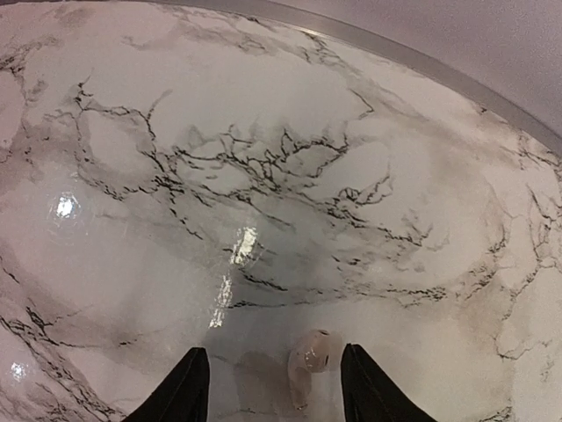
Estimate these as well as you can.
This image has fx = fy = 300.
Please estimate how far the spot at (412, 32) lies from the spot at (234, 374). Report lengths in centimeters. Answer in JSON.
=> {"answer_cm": 21.5}
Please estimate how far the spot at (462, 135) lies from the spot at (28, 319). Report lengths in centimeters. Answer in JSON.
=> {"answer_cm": 24.8}
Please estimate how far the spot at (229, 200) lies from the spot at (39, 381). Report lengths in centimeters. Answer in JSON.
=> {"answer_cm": 13.1}
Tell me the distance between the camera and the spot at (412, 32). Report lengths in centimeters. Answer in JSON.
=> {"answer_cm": 15.9}
